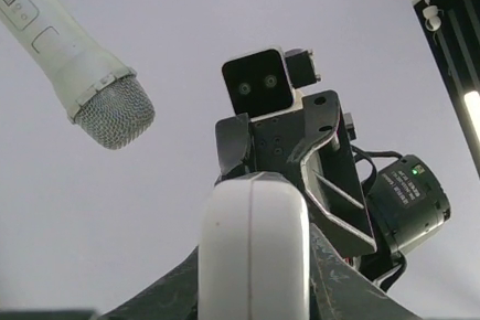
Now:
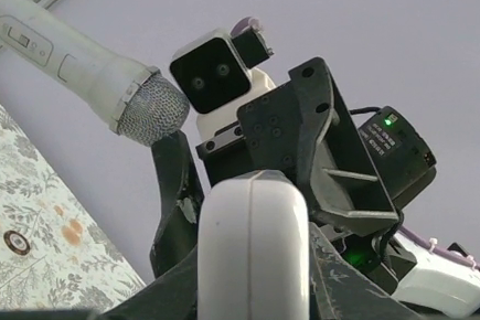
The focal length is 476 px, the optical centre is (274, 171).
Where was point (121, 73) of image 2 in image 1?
[98, 63]
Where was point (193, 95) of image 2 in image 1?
moved
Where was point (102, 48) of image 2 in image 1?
[89, 38]
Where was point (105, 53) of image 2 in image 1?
[91, 44]
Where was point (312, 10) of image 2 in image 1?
hidden
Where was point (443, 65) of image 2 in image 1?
hidden
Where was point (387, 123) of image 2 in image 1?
moved
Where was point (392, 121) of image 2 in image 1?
moved
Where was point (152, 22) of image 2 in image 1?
[101, 43]
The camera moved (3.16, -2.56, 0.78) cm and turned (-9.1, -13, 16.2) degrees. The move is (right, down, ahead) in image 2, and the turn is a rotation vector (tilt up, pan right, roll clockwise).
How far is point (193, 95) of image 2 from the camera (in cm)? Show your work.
Same point in image 1: it moved, so can't triangulate
Depth ≈ 30.3 cm
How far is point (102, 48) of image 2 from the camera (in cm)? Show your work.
Same point in image 1: (89, 38)
Lens distortion: small
Without the rotation = (89, 38) rotated by (9.1, 13, -16.2) degrees = (159, 7)
Disparity in x = 159 - 102 = 57 px
Pixels from centre = 159 - 274 = -115 px
Depth = (focal length × move right - pixels from centre × move ahead) / disparity = (476 × 3.16 - (-115) × 0.78) / 57 = (1504.16 - (-89.7)) / 57 = 1593.86 / 57 = 28.0 cm
